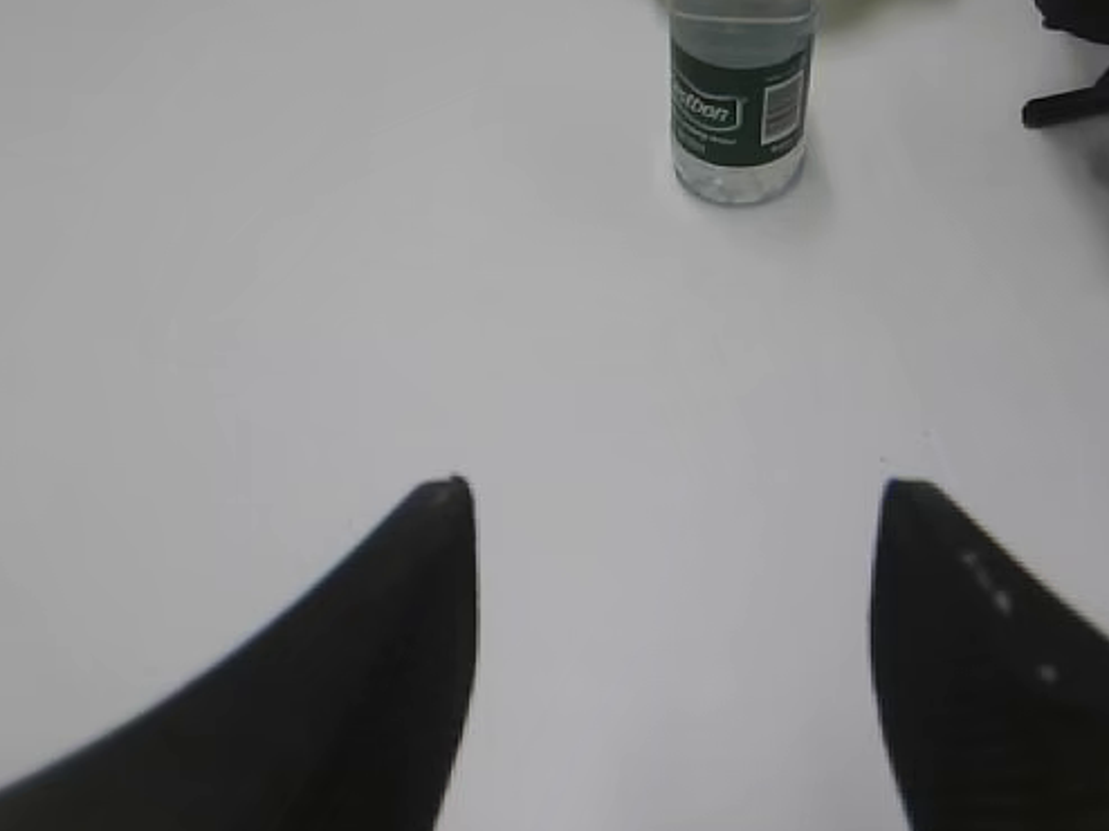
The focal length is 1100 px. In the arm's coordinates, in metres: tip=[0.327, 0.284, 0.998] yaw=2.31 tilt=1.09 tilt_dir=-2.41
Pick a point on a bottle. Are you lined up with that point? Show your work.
Bottle: pixel (748, 14)
Where the gripper would land if it went straight down: below the image
Offset right in the image ≈ 0.034 m
Offset up in the image ≈ 0.285 m
Image right, in the arm's axes = (cos(yaw), sin(yaw)) = (cos(2.31), sin(2.31)) = (-0.674, 0.739)
Image up, in the arm's axes = (-sin(yaw), cos(yaw)) = (-0.739, -0.674)
Move = offset right × image right + offset up × image up = 0.034 × (-0.674, 0.739) + 0.285 × (-0.739, -0.674) = (-0.234, -0.167) m
New position = tip + move = (0.327, 0.284) + (-0.234, -0.167) = (0.093, 0.117) m
Length of the move = √((-0.234)² + (-0.167)²) = 0.287 m
Lined up (within 0.02 m)? 0.287 ≥ 0.02, so no
